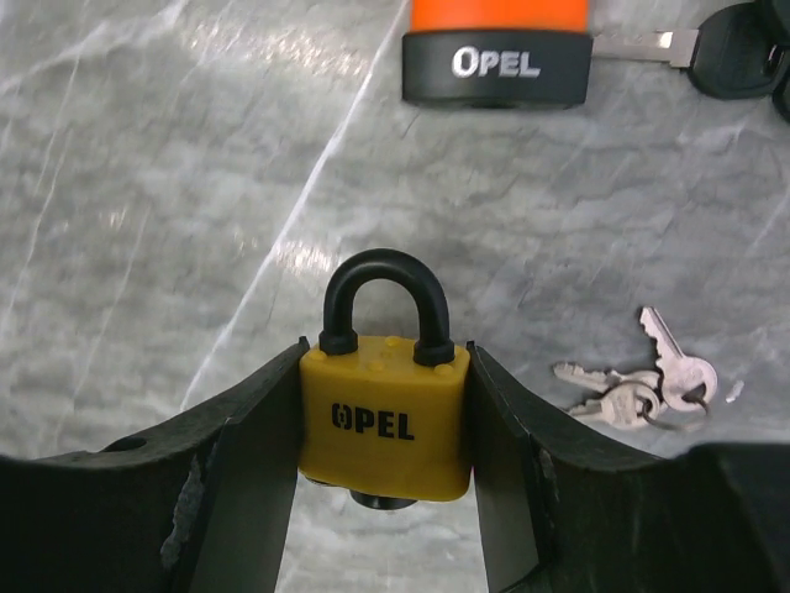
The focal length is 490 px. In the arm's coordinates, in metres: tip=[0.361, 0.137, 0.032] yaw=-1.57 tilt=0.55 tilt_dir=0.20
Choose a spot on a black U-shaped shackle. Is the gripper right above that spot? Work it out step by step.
Black U-shaped shackle: pixel (377, 264)
Spot straight below the gripper: (386, 354)
Error right in the image ≈ 0.002 m
Error up in the image ≈ 0.033 m
Image right, in the arm's axes = (cos(yaw), sin(yaw)) = (cos(-1.57), sin(-1.57)) = (0.001, -1.000)
Image up, in the arm's axes = (-sin(yaw), cos(yaw)) = (1.000, 0.001)
Move = error right * image right + error up * image up = 0.002 * (0.001, -1.000) + 0.033 * (1.000, 0.001) = (0.033, -0.002) m
Goal = tip + move = (0.361, 0.137) + (0.033, -0.002) = (0.394, 0.135) m
Distance to move = sqrt(0.033^2 + (-0.002)^2) = 0.033 m
Lined up (within 0.02 m)? 0.033 >= 0.02, so no
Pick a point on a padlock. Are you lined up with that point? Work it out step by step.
Padlock: pixel (383, 398)
Spot straight below the gripper: (386, 354)
Error right in the image ≈ 0.005 m
Error up in the image ≈ 0.003 m
Image right, in the arm's axes = (cos(yaw), sin(yaw)) = (cos(-1.57), sin(-1.57)) = (0.001, -1.000)
Image up, in the arm's axes = (-sin(yaw), cos(yaw)) = (1.000, 0.001)
Move = error right * image right + error up * image up = 0.005 * (0.001, -1.000) + 0.003 * (1.000, 0.001) = (0.003, -0.005) m
Goal = tip + move = (0.361, 0.137) + (0.003, -0.005) = (0.364, 0.132) m
Distance to move = sqrt(0.003^2 + (-0.005)^2) = 0.006 m
Lined up (within 0.02 m)? 0.006 < 0.02, so yes
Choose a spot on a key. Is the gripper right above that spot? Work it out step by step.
Key: pixel (731, 58)
Spot straight below the gripper: (386, 354)
Error right in the image ≈ 0.090 m
Error up in the image ≈ 0.082 m
Image right, in the arm's axes = (cos(yaw), sin(yaw)) = (cos(-1.57), sin(-1.57)) = (0.001, -1.000)
Image up, in the arm's axes = (-sin(yaw), cos(yaw)) = (1.000, 0.001)
Move = error right * image right + error up * image up = 0.090 * (0.001, -1.000) + 0.082 * (1.000, 0.001) = (0.082, -0.090) m
Goal = tip + move = (0.361, 0.137) + (0.082, -0.090) = (0.443, 0.047) m
Distance to move = sqrt(0.082^2 + (-0.090)^2) = 0.122 m
Lined up (within 0.02 m)? 0.122 >= 0.02, so no
